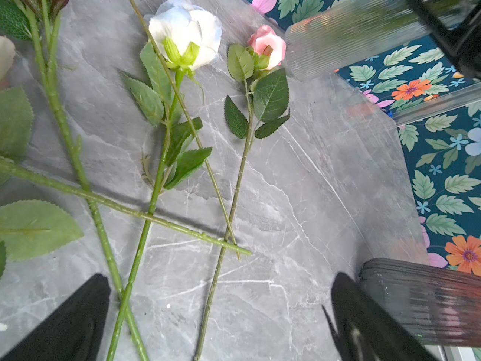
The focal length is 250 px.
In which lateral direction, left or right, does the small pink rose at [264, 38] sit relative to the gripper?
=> Right.
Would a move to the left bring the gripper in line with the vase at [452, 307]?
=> No.
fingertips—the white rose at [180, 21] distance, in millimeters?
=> 211 millimeters.
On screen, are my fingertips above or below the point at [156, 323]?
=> Above.
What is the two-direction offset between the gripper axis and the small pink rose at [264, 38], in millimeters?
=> 54 millimeters right / 56 millimeters up.
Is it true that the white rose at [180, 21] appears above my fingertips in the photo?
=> Yes.
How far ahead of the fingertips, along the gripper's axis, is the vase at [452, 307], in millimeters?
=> 133 millimeters.
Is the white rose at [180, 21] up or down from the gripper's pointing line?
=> Up.
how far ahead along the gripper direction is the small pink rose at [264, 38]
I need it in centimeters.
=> 29.6 centimeters.
